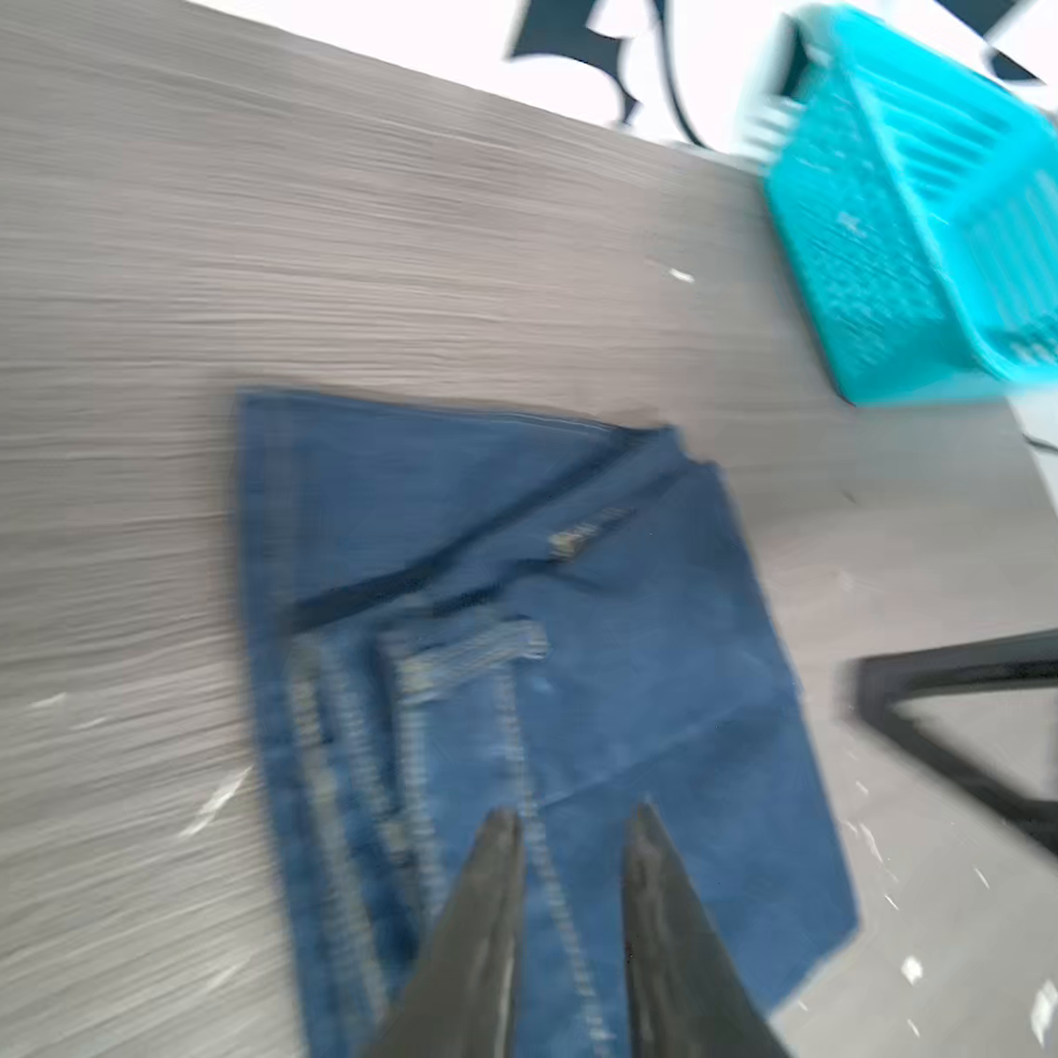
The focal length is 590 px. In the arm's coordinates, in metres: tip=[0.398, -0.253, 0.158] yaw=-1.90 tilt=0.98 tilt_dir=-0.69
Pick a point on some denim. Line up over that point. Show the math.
Denim: at (513, 637)
Where the gripper would land: (380, 821)
Error right in the picture ~ 0.042 m
Error up in the picture ~ 0.060 m
Picture right, in the arm's axes = (cos(yaw), sin(yaw)) = (cos(-1.90), sin(-1.90)) = (-0.323, -0.946)
Picture up, in the arm's axes = (-sin(yaw), cos(yaw)) = (0.946, -0.323)
Move = error right * picture right + error up * picture up = 0.042 * (-0.323, -0.946) + 0.060 * (0.946, -0.323) = (0.043, -0.059) m
New position = tip + move = (0.398, -0.253) + (0.043, -0.059) = (0.441, -0.312) m
Distance to move = sqrt(0.043**2 + (-0.059)**2) = 0.073 m
Lined up already (within 0.02 m)? 0.073 >= 0.02, so no
